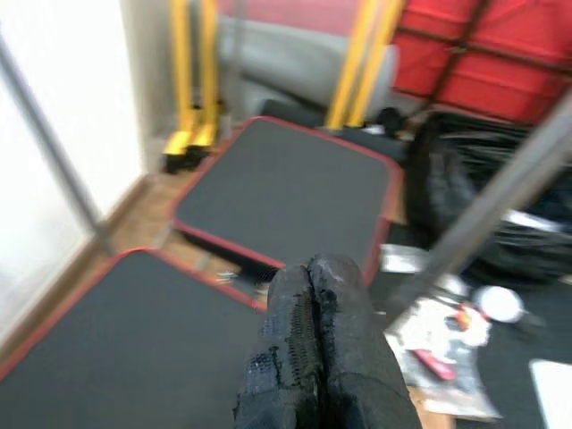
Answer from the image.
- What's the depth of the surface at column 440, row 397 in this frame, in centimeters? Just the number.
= 80.5
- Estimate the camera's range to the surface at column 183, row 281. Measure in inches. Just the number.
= 16.6
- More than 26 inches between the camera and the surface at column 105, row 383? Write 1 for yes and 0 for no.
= 0
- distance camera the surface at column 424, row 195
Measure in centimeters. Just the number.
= 104.8
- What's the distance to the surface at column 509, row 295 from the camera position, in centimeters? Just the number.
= 100.1
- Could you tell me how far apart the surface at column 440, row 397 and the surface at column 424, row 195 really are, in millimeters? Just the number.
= 529
